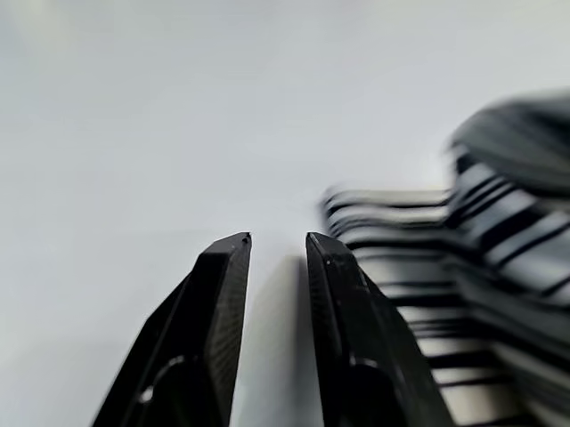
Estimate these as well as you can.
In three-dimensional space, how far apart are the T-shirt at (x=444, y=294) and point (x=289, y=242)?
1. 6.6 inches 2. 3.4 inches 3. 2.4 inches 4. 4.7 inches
3
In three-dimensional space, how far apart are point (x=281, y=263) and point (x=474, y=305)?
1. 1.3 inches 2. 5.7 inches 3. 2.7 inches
3
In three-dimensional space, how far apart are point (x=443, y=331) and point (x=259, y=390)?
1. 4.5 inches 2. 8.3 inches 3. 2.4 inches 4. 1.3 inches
3
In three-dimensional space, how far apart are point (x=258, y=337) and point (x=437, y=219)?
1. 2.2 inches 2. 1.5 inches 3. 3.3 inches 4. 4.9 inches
3
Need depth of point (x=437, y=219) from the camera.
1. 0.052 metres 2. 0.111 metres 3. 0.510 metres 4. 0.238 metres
2
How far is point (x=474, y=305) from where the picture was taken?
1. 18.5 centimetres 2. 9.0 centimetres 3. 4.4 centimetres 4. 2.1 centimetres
2
